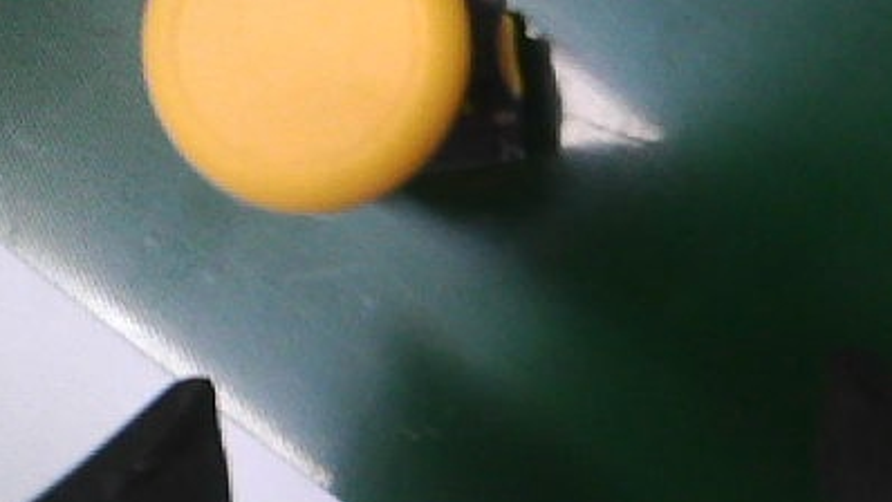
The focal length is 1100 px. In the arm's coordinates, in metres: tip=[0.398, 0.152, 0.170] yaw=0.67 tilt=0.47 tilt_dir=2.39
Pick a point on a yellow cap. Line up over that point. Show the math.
Yellow cap: at (308, 25)
Going straight down, the gripper lands at: (571, 378)
Gap right in the image: about -0.025 m
Gap up in the image: about 0.048 m
Image right, in the arm's axes = (cos(yaw), sin(yaw)) = (cos(0.67), sin(0.67)) = (0.784, 0.621)
Image up, in the arm's axes = (-sin(yaw), cos(yaw)) = (-0.621, 0.784)
Move = gap right * image right + gap up * image up = -0.025 * (0.784, 0.621) + 0.048 * (-0.621, 0.784) = (-0.049, 0.022) m
Target = tip + move = (0.398, 0.152) + (-0.049, 0.022) = (0.349, 0.174) m
Distance to move = sqrt((-0.049)^2 + 0.022^2) = 0.054 m
Lined up before the move (within 0.02 m)? 0.054 >= 0.02, so no
